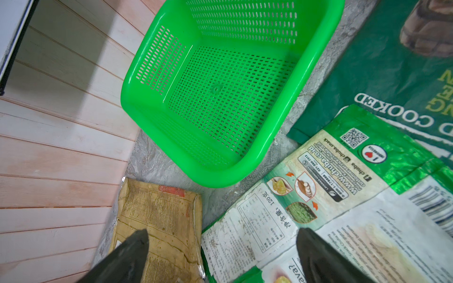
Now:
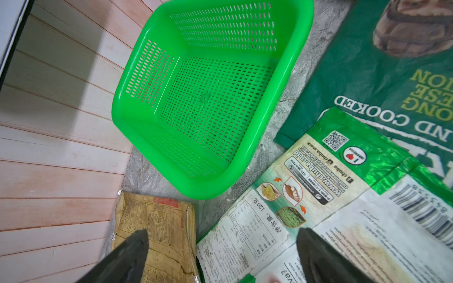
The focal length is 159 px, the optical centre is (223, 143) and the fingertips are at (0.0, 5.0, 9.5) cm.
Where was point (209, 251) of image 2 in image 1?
[214, 242]
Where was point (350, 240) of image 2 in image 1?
[363, 239]
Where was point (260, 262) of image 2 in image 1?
[267, 256]
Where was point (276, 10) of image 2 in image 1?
[301, 2]
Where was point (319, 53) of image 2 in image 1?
[340, 49]
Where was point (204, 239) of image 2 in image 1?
[210, 230]
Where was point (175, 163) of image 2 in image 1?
[186, 151]
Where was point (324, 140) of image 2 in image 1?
[342, 137]
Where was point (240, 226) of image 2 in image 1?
[248, 219]
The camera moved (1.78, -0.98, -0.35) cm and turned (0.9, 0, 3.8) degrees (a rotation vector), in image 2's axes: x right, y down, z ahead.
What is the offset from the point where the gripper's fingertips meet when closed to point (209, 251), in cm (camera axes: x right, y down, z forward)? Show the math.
Same point in image 1: (214, 242)
Lens distortion: small
With the camera's turn undone = (214, 242) rotated by (-0.9, 0, -3.8) degrees = (221, 246)
Parallax in x = 221 - 209 = 12 px
Pixels from centre = 221 - 223 = -2 px
Depth = (focal length * move right - pixels from centre * move ahead) / parallax = (159 * 1.78 - (-2) * (-0.35)) / 12 = (283.02 - 0.7) / 12 = 282.32 / 12 = 23.5 cm
Right of the camera: about -2.1 cm
Down from the camera: about 14.9 cm
Offset = (right, down, depth) - fingertips = (-2.1, 14.9, 23.5) - (0.0, 5.0, 9.5) = (-2.1, 9.9, 14.0) cm
Would the fingertips close on that exact spot? no
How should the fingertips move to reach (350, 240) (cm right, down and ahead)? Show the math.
Same point in image 1: (363, 239)
Lens distortion: small
With the camera's turn undone = (363, 239) rotated by (-0.9, 0, -3.8) degrees = (370, 233)
Parallax in x = 370 - 350 = 20 px
Pixels from centre = 370 - 223 = 147 px
Depth = (focal length * move right - pixels from centre * move ahead) / parallax = (159 * 1.78 - 147 * (-0.35)) / 20 = (283.02 - (-51.45)) / 20 = 334.47 / 20 = 16.7 cm
Right of the camera: about 13.5 cm
Down from the camera: about 9.6 cm
Offset = (right, down, depth) - fingertips = (13.5, 9.6, 16.7) - (0.0, 5.0, 9.5) = (13.5, 4.6, 7.2) cm
Would the fingertips close on that exact spot? no
